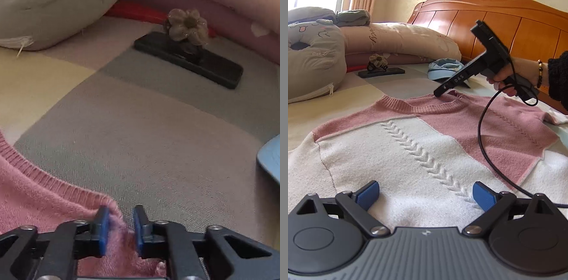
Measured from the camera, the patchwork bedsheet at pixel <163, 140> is 22.6 centimeters away.
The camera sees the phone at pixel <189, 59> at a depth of 31.8 centimeters.
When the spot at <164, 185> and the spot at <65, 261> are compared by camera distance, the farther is the spot at <164, 185>.
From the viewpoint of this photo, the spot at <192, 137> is 23.4 centimeters away.
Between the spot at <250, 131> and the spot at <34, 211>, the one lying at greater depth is the spot at <250, 131>.
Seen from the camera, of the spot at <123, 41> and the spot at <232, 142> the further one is the spot at <123, 41>.
